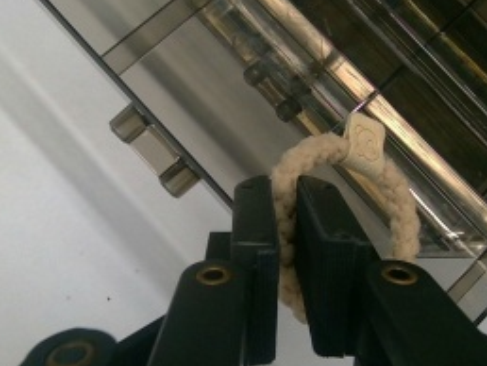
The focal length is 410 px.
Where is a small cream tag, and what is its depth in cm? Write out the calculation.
Position in the image: (365, 131)
Endpoints: (361, 173), (367, 118)
Size in pixels = √((367 − 361)² + (173 − 118)²) = 55 px
True size ≈ 1.3 cm
Distance = focal length × true size ÷ size in pixels = 410 × 1.3 ÷ 55 = 9.7 cm
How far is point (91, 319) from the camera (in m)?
0.201
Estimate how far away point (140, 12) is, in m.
0.233
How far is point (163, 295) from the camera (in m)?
0.207
